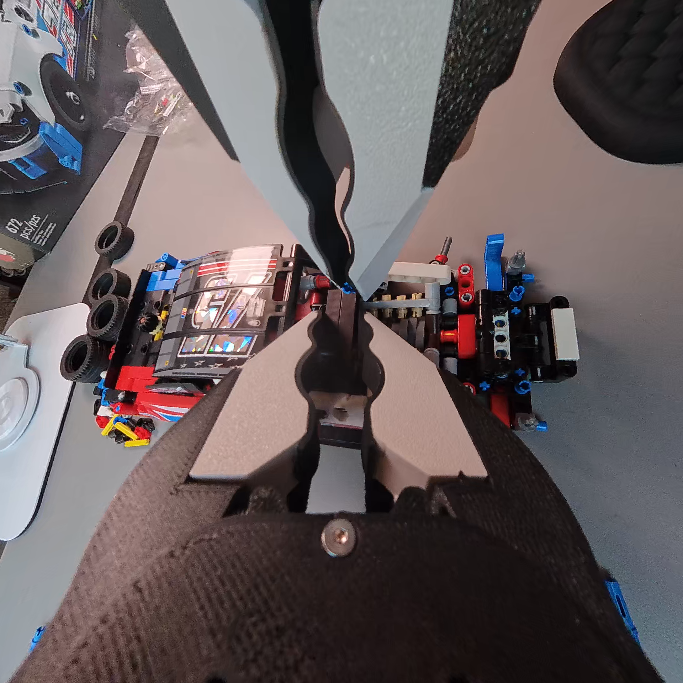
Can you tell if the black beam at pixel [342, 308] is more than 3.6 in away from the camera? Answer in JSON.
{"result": true}
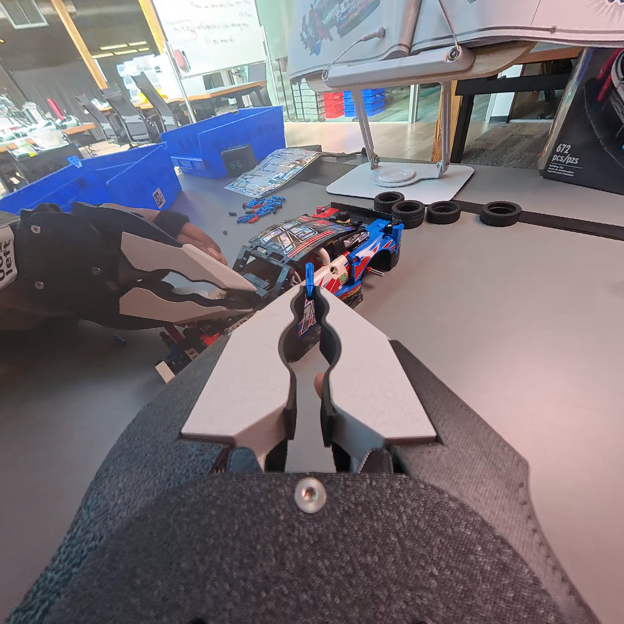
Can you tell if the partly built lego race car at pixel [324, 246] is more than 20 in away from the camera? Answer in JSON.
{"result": false}
